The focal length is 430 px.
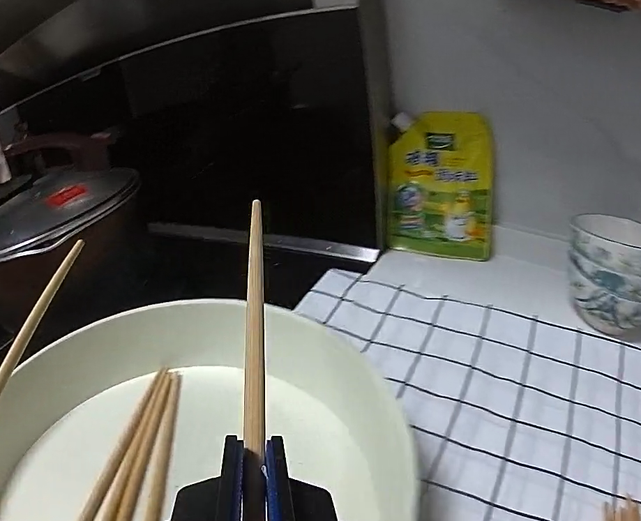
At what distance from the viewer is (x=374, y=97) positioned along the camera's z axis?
0.45 m

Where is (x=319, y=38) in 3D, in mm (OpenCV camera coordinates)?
(8, -244, 423)

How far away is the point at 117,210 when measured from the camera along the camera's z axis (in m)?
0.33

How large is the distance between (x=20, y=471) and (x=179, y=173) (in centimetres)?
47.0

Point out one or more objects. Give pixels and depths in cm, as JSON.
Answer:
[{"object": "basin", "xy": [359, 366], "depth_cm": 24.1}, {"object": "cloth", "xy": [561, 401], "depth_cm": 29.8}]

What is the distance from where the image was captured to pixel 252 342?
0.15 meters

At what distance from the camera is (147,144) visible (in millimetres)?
604

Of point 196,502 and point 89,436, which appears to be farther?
point 89,436

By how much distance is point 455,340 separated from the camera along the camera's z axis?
365 millimetres

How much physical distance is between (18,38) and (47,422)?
0.77 m

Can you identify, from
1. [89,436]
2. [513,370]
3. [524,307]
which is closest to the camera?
[89,436]

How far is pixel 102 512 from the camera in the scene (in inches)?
8.04

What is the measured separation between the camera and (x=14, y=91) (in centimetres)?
68.7

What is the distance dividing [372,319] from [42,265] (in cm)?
29.5

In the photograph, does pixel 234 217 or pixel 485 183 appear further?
pixel 234 217

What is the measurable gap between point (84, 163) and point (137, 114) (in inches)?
9.71

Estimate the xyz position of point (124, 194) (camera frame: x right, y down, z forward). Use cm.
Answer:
(-16.5, -6.3, 34.1)

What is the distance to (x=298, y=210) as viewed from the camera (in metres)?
0.54
